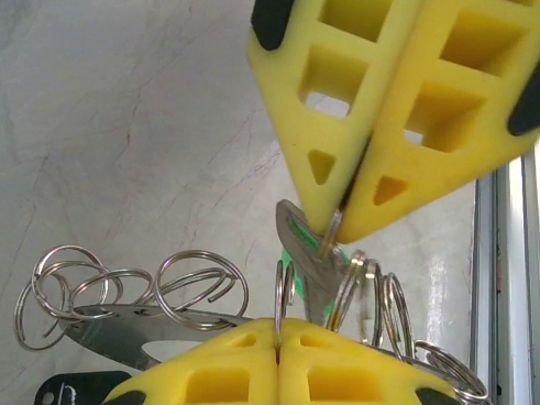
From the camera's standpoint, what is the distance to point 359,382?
0.073 metres

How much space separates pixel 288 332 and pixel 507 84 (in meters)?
0.058

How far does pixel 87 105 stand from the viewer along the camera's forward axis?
305mm

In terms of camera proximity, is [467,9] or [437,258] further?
[437,258]

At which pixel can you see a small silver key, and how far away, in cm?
[304,245], 9.5 cm

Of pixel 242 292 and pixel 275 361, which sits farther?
pixel 242 292

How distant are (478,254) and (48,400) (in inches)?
9.79

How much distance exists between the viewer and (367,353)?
0.076 m

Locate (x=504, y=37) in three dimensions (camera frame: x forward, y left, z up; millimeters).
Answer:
(65, -36, 26)

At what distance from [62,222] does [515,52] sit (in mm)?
259

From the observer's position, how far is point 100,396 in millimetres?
214

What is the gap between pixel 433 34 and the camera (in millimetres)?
65

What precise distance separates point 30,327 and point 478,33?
249 millimetres

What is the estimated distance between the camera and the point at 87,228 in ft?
0.855

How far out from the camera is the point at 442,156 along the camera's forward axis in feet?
0.231

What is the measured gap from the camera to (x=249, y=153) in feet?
0.957

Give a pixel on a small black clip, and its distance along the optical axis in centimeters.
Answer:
(63,396), 21.3 centimeters

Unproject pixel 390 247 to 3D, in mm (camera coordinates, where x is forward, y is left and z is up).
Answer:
(263, -74, -27)

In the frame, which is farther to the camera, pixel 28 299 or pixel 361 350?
pixel 28 299
